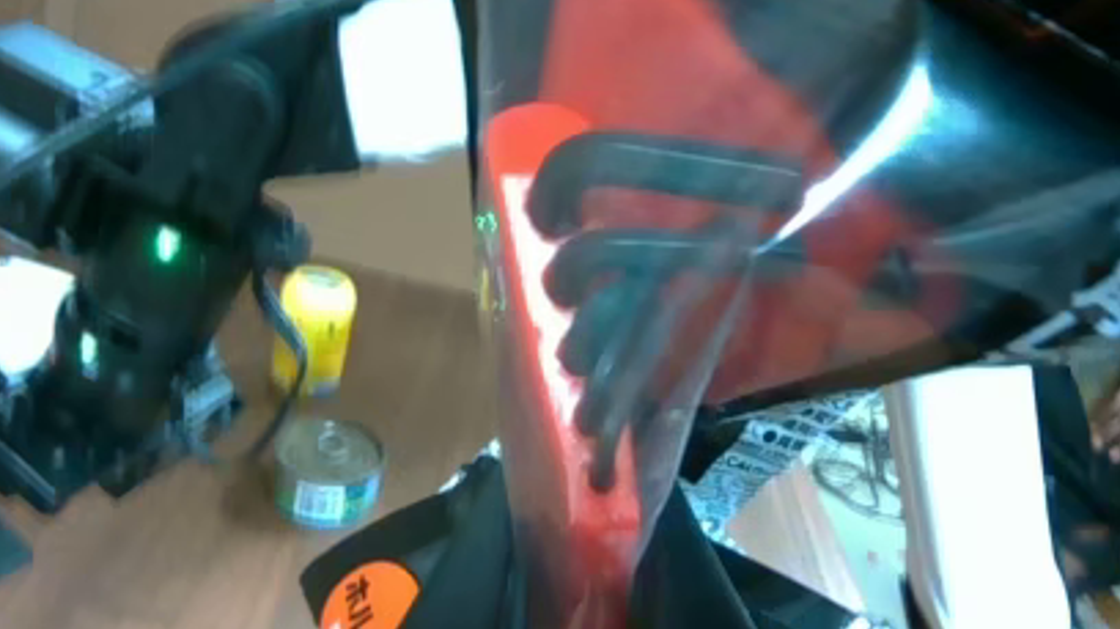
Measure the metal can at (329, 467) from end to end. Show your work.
Actual size ≈ 7.2 cm
Edges: (329, 421), (329, 528)
Apparent size = 528 − 421 = 107 px
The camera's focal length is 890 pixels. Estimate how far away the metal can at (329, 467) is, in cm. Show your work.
Depth = focal length × actual size / apparent size = 890 × 7.2 / 107 = 59.9 cm
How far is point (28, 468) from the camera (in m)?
0.327
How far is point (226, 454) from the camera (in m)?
0.611
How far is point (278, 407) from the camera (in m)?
0.673
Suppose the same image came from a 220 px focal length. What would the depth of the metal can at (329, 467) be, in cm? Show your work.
Depth = focal length × actual size / apparent size = 220 × 7.2 / 107 = 14.8 cm
